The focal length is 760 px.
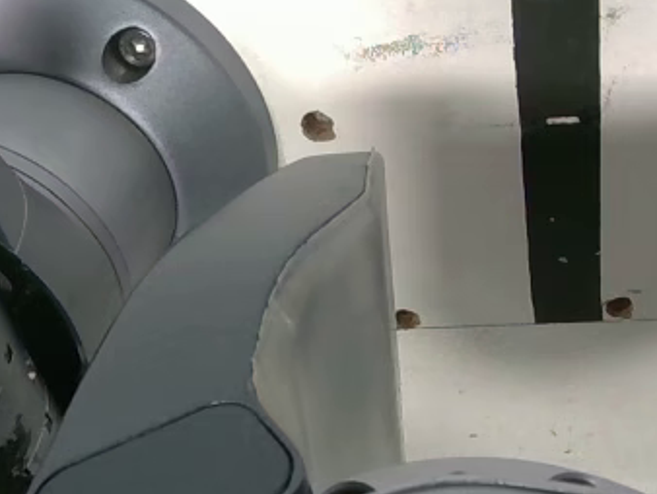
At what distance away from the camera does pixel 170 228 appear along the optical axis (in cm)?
18.8

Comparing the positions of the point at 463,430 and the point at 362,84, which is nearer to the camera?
the point at 362,84

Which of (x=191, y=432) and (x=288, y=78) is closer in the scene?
(x=191, y=432)

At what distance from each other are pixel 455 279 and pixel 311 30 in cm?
8.4

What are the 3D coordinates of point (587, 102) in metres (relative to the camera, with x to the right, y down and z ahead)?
(0.064, -0.036, 0.183)

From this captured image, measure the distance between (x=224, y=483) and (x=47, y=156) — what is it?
0.110 m

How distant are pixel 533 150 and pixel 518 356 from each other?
7.5 cm

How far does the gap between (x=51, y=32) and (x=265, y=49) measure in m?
0.049

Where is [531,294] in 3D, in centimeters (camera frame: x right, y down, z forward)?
(6.0, 1.4, 22.2)

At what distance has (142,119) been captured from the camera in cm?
18.1

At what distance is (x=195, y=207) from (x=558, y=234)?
9.9cm

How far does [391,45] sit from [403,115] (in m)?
0.019

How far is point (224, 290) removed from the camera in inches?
3.50

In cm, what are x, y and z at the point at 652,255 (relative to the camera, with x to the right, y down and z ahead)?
(9.1, 0.2, 20.7)

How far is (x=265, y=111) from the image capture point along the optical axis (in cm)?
19.7

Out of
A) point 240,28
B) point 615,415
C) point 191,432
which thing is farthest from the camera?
point 615,415

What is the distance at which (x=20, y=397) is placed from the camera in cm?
13.1

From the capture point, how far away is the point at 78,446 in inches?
2.93

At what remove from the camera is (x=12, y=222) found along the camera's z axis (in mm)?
132

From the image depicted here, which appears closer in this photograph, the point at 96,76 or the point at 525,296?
the point at 96,76

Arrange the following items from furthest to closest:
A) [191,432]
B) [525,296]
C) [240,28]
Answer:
[525,296], [240,28], [191,432]

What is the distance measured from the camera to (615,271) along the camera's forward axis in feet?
0.696

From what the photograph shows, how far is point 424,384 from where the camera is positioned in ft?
0.823
